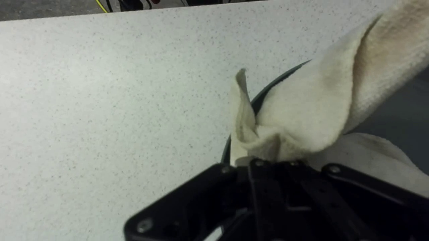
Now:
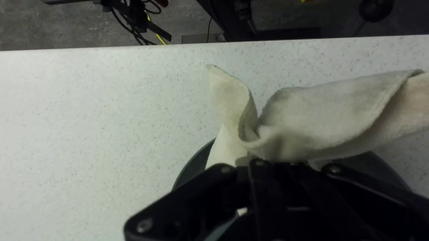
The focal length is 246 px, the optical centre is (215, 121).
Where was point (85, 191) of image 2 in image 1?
[88, 189]
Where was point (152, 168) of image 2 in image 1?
[182, 149]
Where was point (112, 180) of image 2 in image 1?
[126, 171]
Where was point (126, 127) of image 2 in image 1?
[146, 103]
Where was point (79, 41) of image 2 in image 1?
hidden
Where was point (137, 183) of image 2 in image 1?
[163, 171]
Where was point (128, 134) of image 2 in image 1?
[149, 111]
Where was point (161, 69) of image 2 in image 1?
[192, 33]
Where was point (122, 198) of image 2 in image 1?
[141, 192]
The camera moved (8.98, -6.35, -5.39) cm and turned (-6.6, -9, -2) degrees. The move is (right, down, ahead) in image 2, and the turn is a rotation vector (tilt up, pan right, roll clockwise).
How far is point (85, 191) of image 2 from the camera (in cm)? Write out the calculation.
Same point in image 1: (88, 189)
Lens distortion: small
With the camera's turn undone = (88, 189) rotated by (6.6, 9, 2) degrees = (134, 153)
Disparity in x = 134 - 85 = 49 px
Pixels from centre = 134 - 215 = -81 px
Depth = (focal length * move right - pixels from centre * move ahead) / disparity = (246 * 8.98 - (-81) * (-5.39)) / 49 = (2209.08 - 436.59) / 49 = 1772.49 / 49 = 36.2 cm
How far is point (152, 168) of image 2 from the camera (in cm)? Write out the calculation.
Same point in image 1: (182, 149)
Lens distortion: small
With the camera's turn undone = (182, 149) rotated by (6.6, 9, 2) degrees = (221, 120)
Disparity in x = 221 - 152 = 69 px
Pixels from centre = 221 - 215 = 6 px
Depth = (focal length * move right - pixels from centre * move ahead) / disparity = (246 * 8.98 - 6 * (-5.39)) / 69 = (2209.08 - (-32.34)) / 69 = 2241.42 / 69 = 32.5 cm
